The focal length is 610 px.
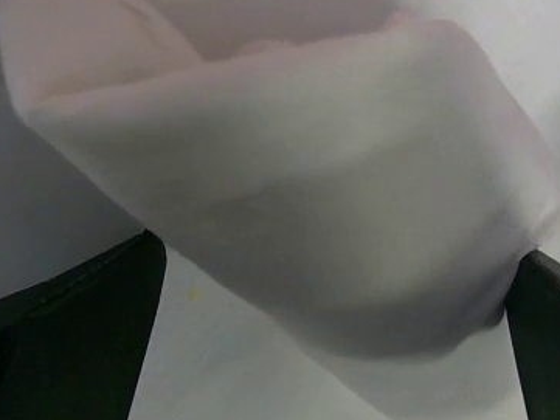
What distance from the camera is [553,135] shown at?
233 millimetres

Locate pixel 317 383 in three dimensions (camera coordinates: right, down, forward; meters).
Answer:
(0.013, 0.059, 0.211)

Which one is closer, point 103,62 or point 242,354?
point 103,62

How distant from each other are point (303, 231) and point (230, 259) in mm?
17

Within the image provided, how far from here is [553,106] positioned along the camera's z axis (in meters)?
0.226

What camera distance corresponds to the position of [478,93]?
0.123 m

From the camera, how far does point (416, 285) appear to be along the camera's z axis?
0.137 meters

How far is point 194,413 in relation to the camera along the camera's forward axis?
18.7 centimetres

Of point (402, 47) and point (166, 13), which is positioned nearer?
point (402, 47)

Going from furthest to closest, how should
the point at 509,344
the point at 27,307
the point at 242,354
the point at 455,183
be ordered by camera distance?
1. the point at 242,354
2. the point at 509,344
3. the point at 455,183
4. the point at 27,307

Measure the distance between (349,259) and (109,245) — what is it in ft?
0.196

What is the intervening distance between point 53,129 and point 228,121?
33mm

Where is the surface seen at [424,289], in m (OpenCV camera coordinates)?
(0.033, 0.018, 0.137)

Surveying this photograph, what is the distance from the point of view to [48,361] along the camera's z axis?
0.102 meters

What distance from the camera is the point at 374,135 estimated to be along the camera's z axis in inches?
4.70

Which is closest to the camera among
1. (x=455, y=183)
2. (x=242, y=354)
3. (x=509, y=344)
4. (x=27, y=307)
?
(x=27, y=307)

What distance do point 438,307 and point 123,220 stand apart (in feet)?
0.256

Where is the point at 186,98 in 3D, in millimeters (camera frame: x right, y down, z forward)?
(-16, -20, 110)

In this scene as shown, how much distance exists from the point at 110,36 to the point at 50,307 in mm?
60

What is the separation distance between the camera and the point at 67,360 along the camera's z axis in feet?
0.355

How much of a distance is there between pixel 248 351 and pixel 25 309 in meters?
0.097

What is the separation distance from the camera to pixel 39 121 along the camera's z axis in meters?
0.119

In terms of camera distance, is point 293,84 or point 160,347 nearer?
point 293,84
